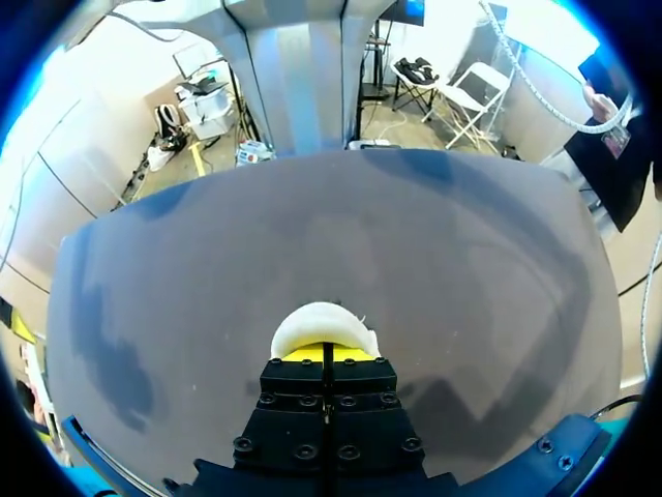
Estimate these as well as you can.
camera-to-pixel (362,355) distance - 0.095m.
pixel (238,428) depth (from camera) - 0.154m.
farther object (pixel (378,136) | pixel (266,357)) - Pixel (378,136).
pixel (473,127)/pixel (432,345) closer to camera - Pixel (432,345).
